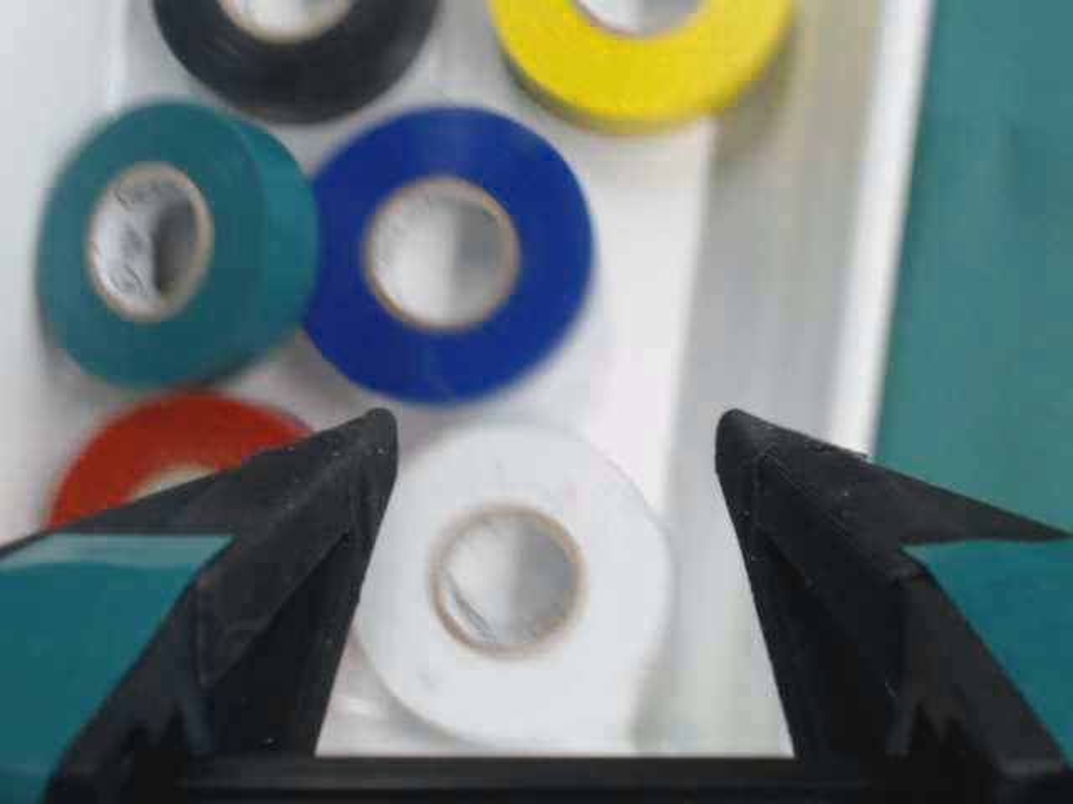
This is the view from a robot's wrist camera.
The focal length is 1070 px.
Q1. For my lab report, what is the width of the blue roll at x=396, y=355 (centimetres)?
A1. 6.5

Q2. Quick one: depth of the black tape roll at x=311, y=79 (centimetres)?
A2. 26.5

Q3. Say how far the black tape roll at x=311, y=79 is from the teal tape roll at x=155, y=292. Report lengths in centimetres.
A3. 6.7

Q4. How far is the red roll at x=185, y=436 from where the picture was taken (centimetres)?
A4. 26.0

